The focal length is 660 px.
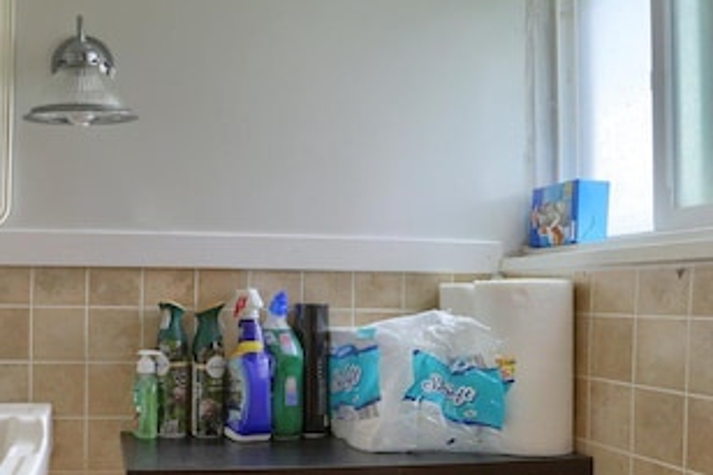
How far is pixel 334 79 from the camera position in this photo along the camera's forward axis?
5.12 ft

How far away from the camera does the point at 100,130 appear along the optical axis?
1.38 metres

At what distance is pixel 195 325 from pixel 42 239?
37 centimetres

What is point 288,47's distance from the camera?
5.03 ft

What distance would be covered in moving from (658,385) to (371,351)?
1.53ft

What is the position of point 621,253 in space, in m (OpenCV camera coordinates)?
(0.44, 0.04, 1.27)

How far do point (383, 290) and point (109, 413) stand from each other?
66cm

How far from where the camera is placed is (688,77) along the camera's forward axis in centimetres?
141

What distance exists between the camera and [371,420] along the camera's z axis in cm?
124

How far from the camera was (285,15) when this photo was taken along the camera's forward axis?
1.54 m

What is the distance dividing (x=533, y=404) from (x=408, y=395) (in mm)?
226

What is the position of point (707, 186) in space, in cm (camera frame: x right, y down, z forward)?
(60, -8, 135)

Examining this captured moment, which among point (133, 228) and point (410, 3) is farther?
point (410, 3)

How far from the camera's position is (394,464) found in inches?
45.0

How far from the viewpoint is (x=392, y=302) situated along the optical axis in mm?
1529

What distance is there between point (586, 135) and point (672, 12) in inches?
12.1

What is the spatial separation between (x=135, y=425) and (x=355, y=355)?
0.49 metres

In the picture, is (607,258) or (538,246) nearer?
(607,258)

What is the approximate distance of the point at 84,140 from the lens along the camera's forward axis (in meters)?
1.37

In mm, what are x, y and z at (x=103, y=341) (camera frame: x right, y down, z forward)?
(-540, 220, 1317)
